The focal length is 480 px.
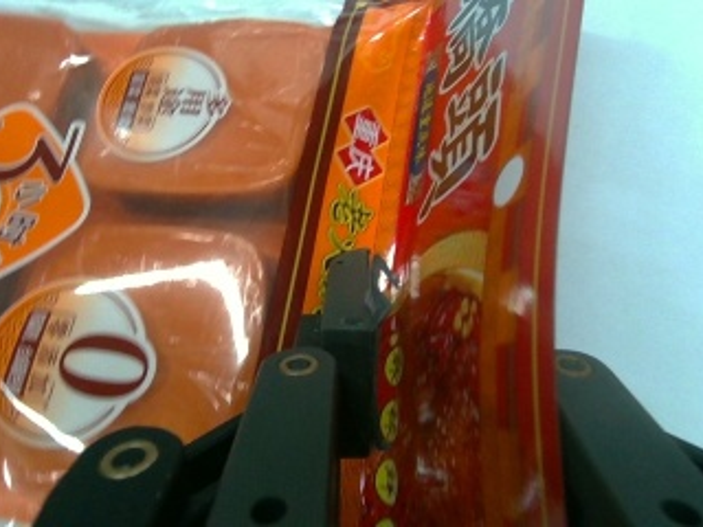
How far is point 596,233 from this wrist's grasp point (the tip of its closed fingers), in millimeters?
56

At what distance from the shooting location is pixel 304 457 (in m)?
0.057

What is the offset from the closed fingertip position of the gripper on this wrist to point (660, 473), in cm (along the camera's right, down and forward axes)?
(2.2, 1.7, -6.1)

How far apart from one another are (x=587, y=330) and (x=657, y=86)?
77mm

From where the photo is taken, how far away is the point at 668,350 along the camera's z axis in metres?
0.113

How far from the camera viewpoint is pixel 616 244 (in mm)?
123

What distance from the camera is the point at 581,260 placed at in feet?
0.403

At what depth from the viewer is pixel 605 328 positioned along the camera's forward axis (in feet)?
0.384

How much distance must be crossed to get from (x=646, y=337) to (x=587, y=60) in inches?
3.32

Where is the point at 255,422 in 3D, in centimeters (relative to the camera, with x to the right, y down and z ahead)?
(-1.3, 2.1, 6.3)

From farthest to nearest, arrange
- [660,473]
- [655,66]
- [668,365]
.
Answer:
[655,66] → [668,365] → [660,473]

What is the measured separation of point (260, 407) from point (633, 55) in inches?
5.79

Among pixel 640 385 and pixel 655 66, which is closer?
pixel 640 385

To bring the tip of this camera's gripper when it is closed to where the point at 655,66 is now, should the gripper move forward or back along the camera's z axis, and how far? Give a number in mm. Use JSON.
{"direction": "forward", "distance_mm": 25}

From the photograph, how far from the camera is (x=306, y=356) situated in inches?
3.05

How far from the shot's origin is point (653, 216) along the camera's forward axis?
0.404ft

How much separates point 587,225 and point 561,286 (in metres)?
0.019

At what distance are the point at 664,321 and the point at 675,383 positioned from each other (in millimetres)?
15

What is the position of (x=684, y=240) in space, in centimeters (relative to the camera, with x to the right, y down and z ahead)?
(8.6, -0.6, 12.0)

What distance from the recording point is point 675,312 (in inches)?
4.52

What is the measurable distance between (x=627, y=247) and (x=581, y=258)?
0.012 metres

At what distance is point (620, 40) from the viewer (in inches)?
5.61

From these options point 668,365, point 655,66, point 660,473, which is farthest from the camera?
point 655,66

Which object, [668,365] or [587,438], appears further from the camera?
[668,365]

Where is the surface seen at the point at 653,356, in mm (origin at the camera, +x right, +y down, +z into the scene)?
(73, 23, 113)

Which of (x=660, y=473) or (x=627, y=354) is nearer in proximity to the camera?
(x=660, y=473)

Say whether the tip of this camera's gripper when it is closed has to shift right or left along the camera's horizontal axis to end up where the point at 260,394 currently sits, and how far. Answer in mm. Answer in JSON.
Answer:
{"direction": "left", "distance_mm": 25}
